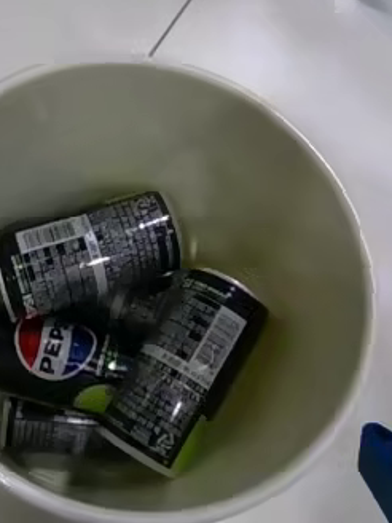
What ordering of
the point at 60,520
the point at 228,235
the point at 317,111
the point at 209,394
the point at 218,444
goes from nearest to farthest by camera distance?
the point at 209,394 → the point at 218,444 → the point at 228,235 → the point at 60,520 → the point at 317,111

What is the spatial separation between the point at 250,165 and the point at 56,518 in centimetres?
27.1

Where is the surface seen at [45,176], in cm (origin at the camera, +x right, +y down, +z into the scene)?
(-8.4, -4.7, 34.2)

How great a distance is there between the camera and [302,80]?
63.1 cm

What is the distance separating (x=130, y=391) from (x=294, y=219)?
0.408 feet

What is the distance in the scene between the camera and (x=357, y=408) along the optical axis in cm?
51.3

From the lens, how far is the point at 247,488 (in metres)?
0.247

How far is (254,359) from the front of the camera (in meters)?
0.362

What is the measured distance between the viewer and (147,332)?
0.358m

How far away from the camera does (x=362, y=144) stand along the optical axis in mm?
619

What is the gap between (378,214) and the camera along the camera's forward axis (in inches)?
23.32

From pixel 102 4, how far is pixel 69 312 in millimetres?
361

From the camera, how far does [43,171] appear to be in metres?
0.340

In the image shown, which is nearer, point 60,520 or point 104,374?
point 104,374

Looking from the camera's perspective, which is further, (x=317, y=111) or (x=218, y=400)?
(x=317, y=111)

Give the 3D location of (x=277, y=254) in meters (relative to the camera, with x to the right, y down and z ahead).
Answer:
(0.044, -0.004, 0.349)

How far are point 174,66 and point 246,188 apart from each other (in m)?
0.079
